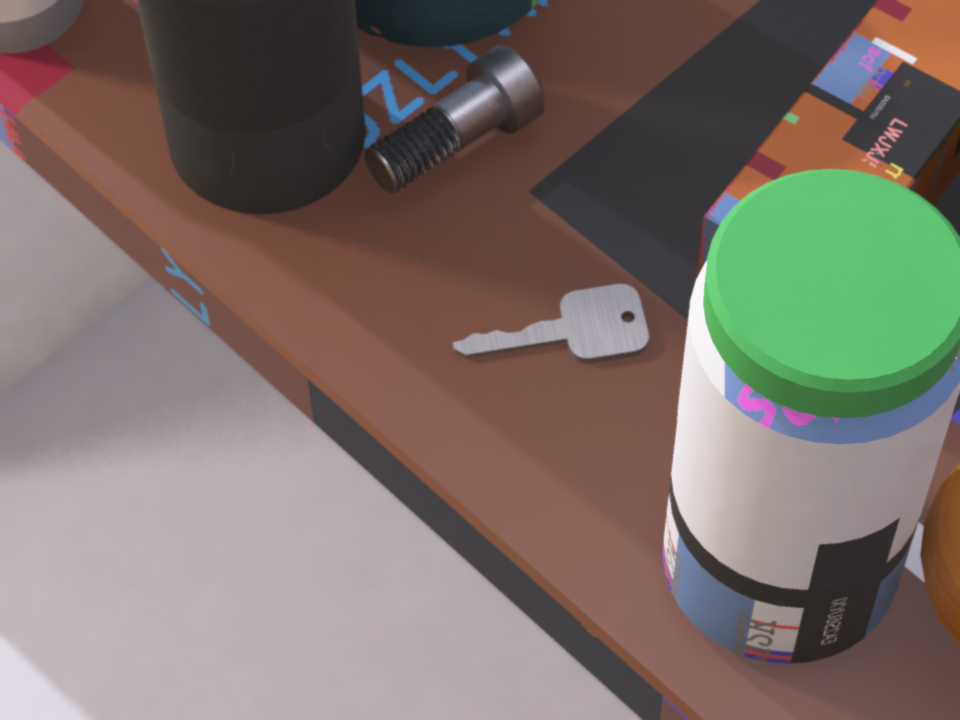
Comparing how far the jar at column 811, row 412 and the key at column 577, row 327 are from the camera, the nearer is the jar.
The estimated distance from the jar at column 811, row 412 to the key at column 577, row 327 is 170 mm.
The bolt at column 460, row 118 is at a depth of 693 mm.
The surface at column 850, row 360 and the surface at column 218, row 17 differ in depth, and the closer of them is the surface at column 850, row 360.
